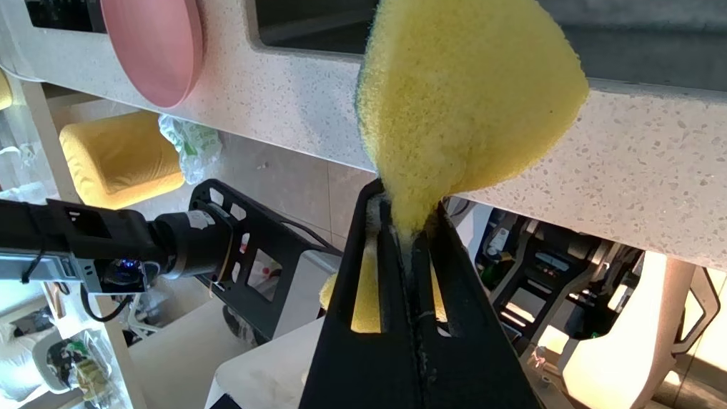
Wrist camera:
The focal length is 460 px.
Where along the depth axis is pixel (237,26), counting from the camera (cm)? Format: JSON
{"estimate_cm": 49.0}
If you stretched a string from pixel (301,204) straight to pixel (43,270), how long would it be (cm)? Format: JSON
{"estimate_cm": 145.8}
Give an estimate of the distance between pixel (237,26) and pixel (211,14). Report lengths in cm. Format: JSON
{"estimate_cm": 4.6}
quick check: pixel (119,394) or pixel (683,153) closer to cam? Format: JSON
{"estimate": "pixel (683,153)"}
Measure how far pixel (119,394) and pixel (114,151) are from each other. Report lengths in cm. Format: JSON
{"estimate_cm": 108.5}
